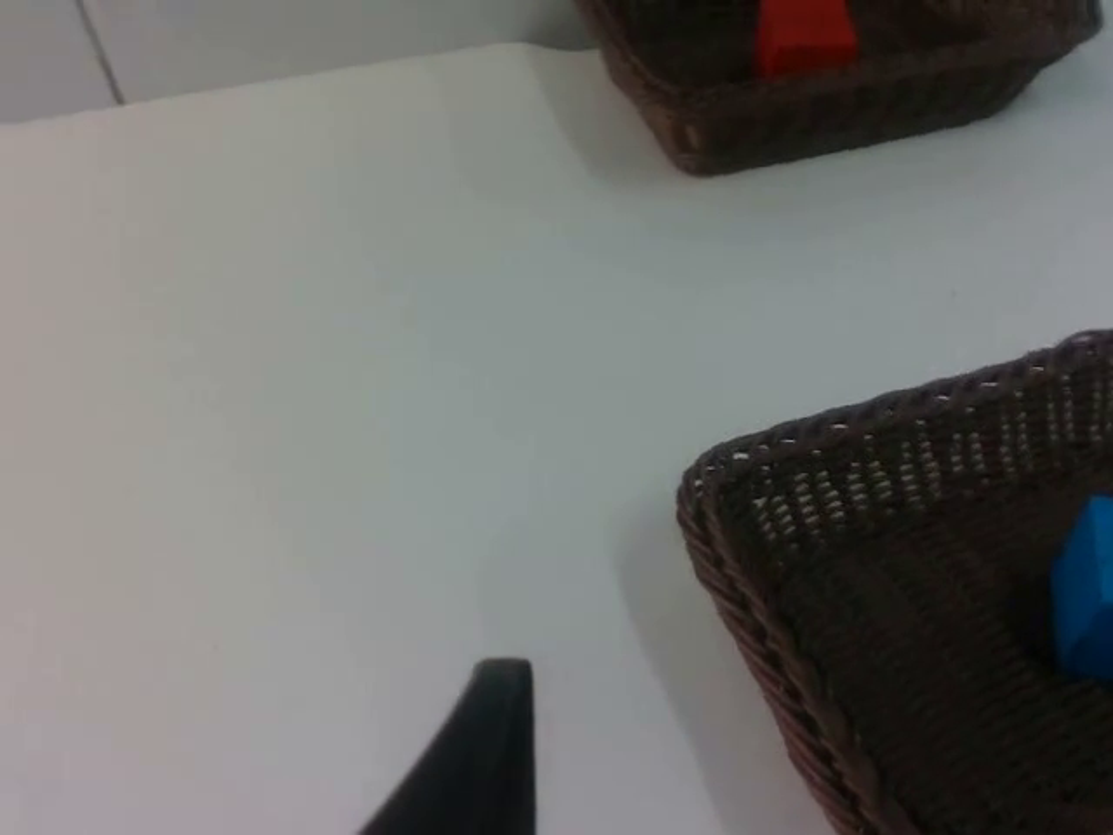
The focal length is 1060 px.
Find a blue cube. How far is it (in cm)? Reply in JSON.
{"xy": [1086, 583], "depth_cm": 40.2}
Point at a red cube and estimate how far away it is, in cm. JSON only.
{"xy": [806, 37], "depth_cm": 62.3}
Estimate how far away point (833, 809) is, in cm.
33.9
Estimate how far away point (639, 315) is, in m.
0.574
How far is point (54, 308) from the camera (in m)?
0.588
